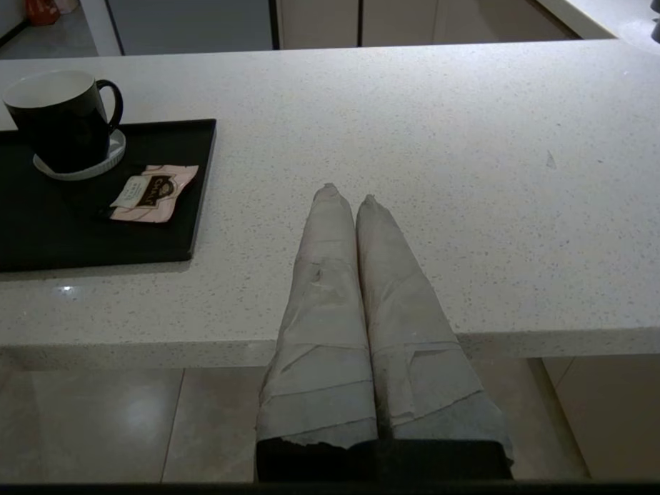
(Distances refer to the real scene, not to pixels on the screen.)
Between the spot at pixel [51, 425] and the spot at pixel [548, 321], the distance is 1.29 metres.
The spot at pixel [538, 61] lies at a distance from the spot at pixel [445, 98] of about 0.20 metres.
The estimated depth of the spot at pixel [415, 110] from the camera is 0.61 metres.
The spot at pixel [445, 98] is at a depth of 0.63 metres.
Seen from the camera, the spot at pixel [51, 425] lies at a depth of 1.18 metres.
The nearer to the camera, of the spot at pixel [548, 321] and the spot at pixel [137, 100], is the spot at pixel [548, 321].
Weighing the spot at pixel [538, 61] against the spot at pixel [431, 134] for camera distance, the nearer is the spot at pixel [431, 134].
